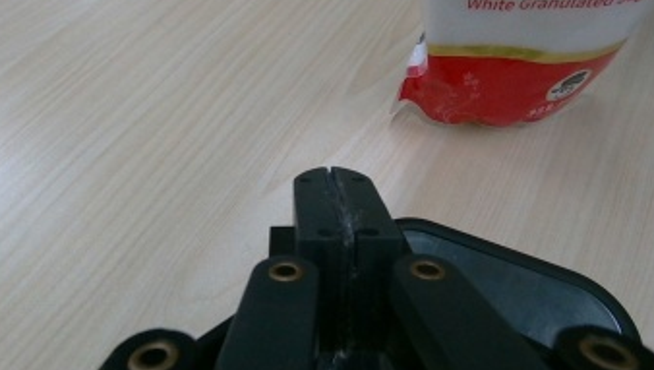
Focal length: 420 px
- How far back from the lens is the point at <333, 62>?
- 11.1 inches
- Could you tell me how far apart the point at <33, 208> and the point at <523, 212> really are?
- 10.5 inches
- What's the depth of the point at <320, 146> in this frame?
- 9.7 inches
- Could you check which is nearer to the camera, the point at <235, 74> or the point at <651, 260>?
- the point at <651, 260>
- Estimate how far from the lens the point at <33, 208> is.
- 8.9 inches
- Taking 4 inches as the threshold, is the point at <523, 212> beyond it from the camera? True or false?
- true
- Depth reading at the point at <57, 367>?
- 7.3 inches
